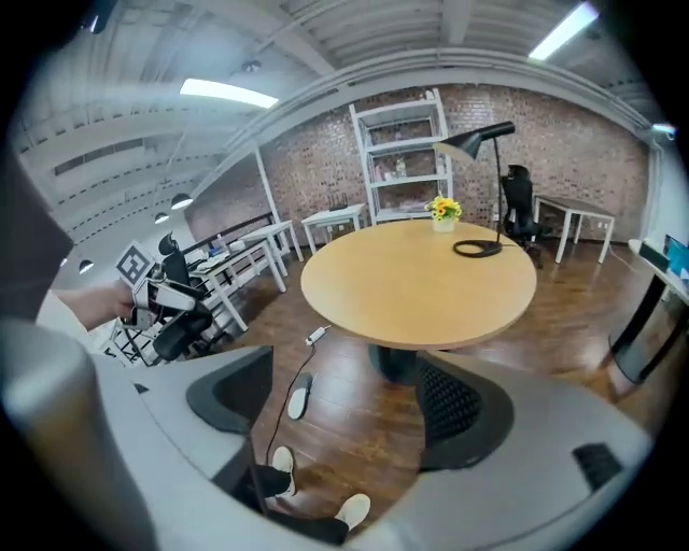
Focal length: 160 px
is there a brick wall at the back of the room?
yes, there's a brick wall behind the shelves.
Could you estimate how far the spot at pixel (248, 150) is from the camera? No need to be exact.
Approximately 3.2 meters
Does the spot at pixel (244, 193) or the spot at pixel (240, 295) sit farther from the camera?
The spot at pixel (244, 193)
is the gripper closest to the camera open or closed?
it's open, with a gap between its two jaws.
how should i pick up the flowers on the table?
gently by the pot, keeping it upright
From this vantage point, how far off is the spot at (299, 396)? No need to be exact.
Approximately 1.0 meters
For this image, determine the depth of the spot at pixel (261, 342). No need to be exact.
Approximately 1.6 meters
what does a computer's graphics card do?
it handles the work of drawing images and video for the screen.
